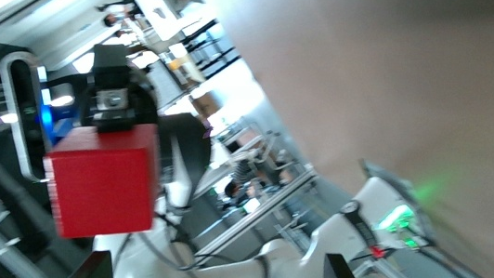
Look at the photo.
how far is the red block at pixel column 103, row 180 off the gripper centerline, left or right in m? Use signs: + is right.
Answer: -0.053
Tell me the distance between the camera and the red block at pixel column 103, row 180. I need it in m.
Answer: 0.162
how much up/down does the arm need to go, in the gripper's own frame, to face the red block at pixel column 103, row 180 straight on
I need it in m. Count up as positive.
Answer: 0.037
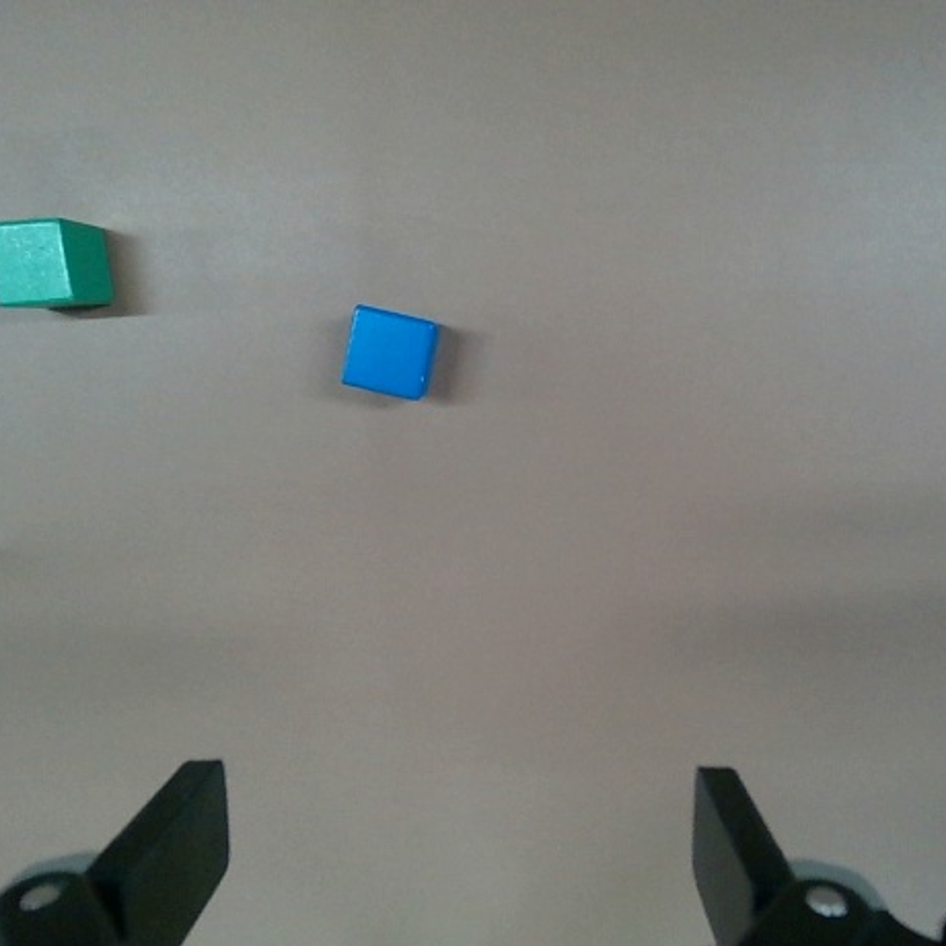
how far is the blue cube off the gripper centerline, left or right in m? Use signs: + is right.
Answer: -0.066
Tell me the distance between the camera and the blue cube. I need it in m.
Answer: 0.493
how much up/down does the arm need to go, in the gripper's own frame, to face the blue cube straight on
I need it in m. Count up as positive.
Answer: 0.109
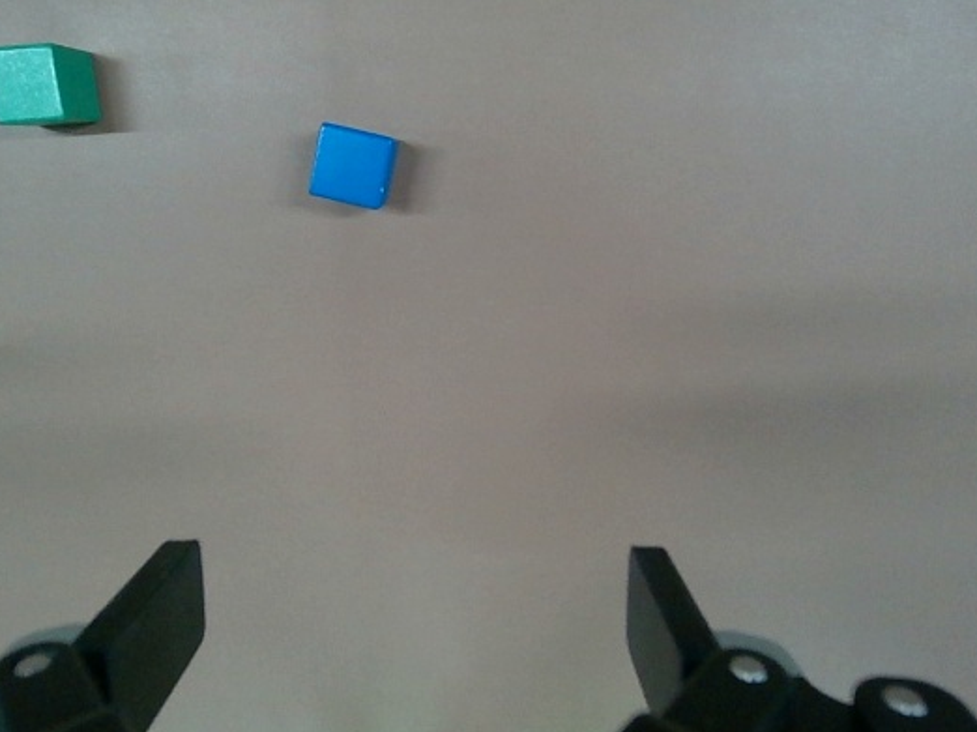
how far is the blue cube off the gripper centerline, left or right in m? Use signs: + is right.
Answer: -0.065
Tell me the distance between the camera and the blue cube. I need it in m.
Answer: 0.491
how much up/down does the arm need to go, in the gripper's own frame, to face the blue cube straight on
I need it in m. Positive means up.
Answer: 0.111
